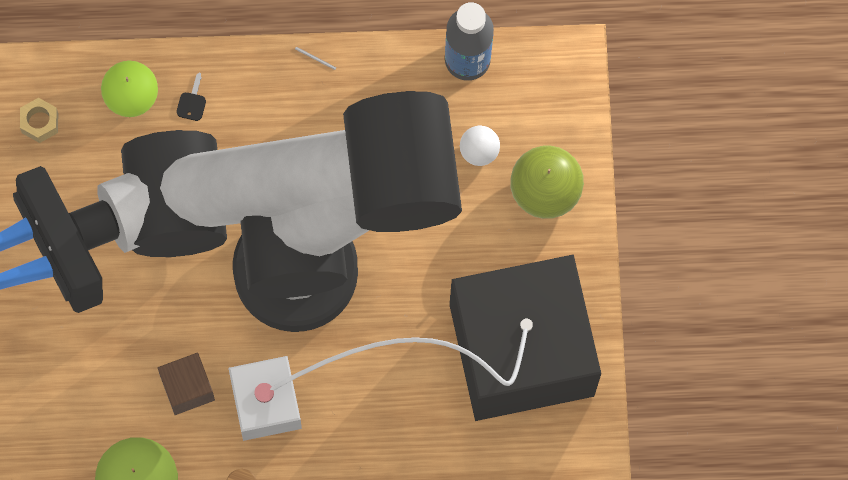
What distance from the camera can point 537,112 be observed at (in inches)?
131.29

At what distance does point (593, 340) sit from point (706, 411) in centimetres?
80.3

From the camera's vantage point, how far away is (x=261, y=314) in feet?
10.627

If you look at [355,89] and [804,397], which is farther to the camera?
[804,397]

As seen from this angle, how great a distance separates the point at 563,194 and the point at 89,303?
19.84 inches

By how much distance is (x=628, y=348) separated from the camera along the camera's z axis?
155.41 inches

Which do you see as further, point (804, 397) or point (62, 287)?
point (804, 397)

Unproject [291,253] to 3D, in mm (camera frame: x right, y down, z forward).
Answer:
(-131, 13, 3077)

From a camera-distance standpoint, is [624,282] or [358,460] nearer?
[358,460]

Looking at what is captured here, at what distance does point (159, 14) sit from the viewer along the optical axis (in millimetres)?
4056

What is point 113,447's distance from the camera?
3.172 meters

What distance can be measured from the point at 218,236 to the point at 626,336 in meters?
0.878

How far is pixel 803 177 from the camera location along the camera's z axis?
4010 mm

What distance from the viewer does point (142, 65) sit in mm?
3298

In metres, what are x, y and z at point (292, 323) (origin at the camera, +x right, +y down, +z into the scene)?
(-0.137, 0.087, 3.237)

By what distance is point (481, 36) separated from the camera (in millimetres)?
3237

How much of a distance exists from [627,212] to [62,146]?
93.8 cm
